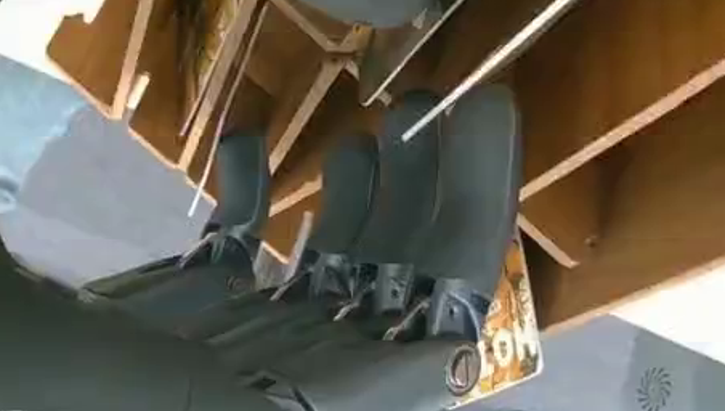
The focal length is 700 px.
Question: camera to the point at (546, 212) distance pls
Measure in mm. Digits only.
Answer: 183

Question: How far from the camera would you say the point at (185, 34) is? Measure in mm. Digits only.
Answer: 258

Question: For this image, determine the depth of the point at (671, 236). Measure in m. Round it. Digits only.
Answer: 0.16

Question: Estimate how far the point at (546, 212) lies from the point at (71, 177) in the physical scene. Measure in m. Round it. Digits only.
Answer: 2.16

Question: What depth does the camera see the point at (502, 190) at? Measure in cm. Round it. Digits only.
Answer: 15

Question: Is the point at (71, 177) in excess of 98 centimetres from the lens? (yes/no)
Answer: yes

